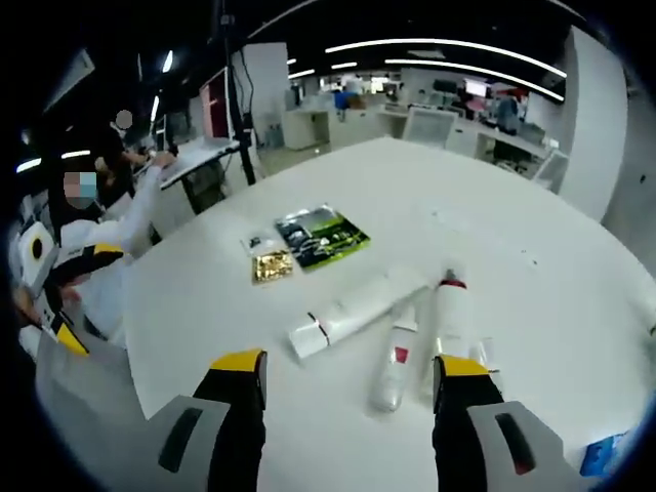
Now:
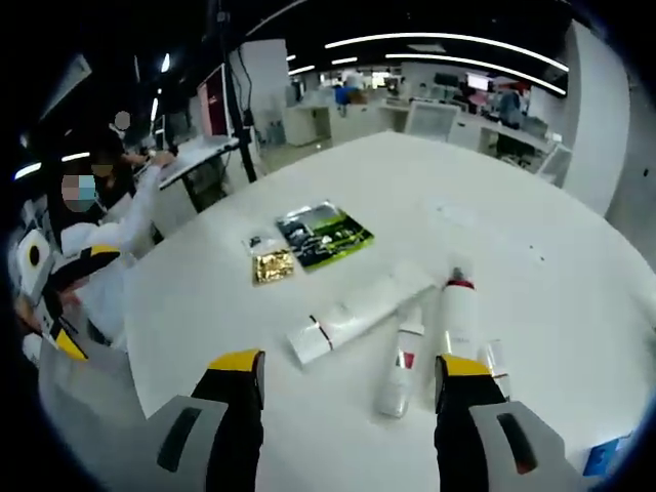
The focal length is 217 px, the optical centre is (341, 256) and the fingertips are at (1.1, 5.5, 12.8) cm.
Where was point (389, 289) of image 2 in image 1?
[384, 289]
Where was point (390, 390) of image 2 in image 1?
[384, 384]
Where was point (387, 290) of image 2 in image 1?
[383, 290]
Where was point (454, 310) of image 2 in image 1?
[447, 308]
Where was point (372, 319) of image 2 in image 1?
[368, 316]
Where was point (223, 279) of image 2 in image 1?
[223, 278]
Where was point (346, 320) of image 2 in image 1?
[344, 318]
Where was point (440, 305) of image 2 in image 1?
[433, 304]
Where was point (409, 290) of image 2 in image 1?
[404, 290]
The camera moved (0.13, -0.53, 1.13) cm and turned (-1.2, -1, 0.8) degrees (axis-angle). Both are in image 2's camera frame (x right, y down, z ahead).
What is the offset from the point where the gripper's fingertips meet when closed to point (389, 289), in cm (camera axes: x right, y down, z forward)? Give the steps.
Match in image 1: (384, 289)
Lens distortion: small
With the camera's turn undone = (384, 289) rotated by (1.2, 1, -0.8) degrees = (388, 284)
Parallax in y = 284 - 289 = -5 px, too small to triangulate
Depth by eye ≈ 24.5 cm
Right of the camera ≈ 5.6 cm
Down from the camera ≈ 3.8 cm
From the fingertips = (right, down, depth) - fingertips = (5.6, 3.8, 24.5) - (1.1, 5.5, 12.8) = (4.5, -1.7, 11.7) cm
Between the fingers? no
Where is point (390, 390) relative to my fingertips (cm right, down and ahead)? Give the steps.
Match in image 1: (384, 384)
Lens distortion: too large to triangulate
Depth by eye ≈ 15.9 cm
Right of the camera ≈ 4.2 cm
Down from the camera ≈ 11.6 cm
From the fingertips = (right, down, depth) - fingertips = (4.2, 11.6, 15.9) - (1.1, 5.5, 12.8) = (3.1, 6.1, 3.1) cm
Between the fingers? no
